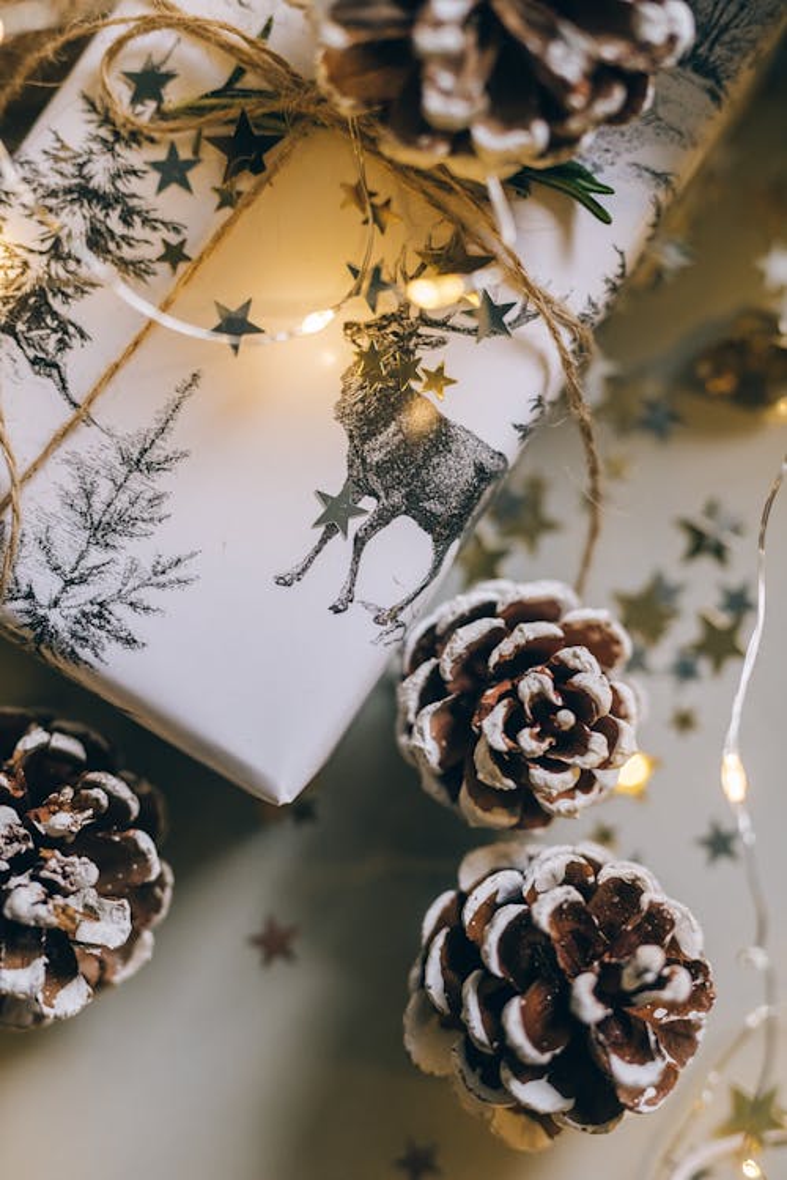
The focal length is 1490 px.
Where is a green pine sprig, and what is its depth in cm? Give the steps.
Position in the image: (567, 185)
Edges: (517, 172), (609, 196)
Span in pixels = sqrt((609 - 517)**2 + (196 - 172)**2) = 95 px
Real span ~ 1.5 cm
Depth = focal length * real span / span in pixels = 1490 * 1.5 / 95 = 23.5 cm
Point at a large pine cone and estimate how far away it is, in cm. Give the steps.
Position in the image: (556, 991)
Edges: (414, 975), (710, 1007)
Span in pixels = sqrt((710 - 414)**2 + (1007 - 975)**2) = 298 px
Real span ~ 4.7 cm
Depth = focal length * real span / span in pixels = 1490 * 4.7 / 298 = 23.5 cm
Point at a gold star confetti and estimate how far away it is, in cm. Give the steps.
Position in the image: (650, 608)
Edges: (631, 632), (671, 583)
Span in pixels = sqrt((671 - 631)**2 + (632 - 583)**2) = 63 px
Real span ~ 1.2 cm
Depth = focal length * real span / span in pixels = 1490 * 1.2 / 63 = 28.4 cm
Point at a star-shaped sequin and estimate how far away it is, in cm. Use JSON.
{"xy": [243, 148], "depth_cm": 23.9}
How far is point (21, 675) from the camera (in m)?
0.279
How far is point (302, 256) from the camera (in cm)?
24.1
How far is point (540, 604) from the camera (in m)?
0.250
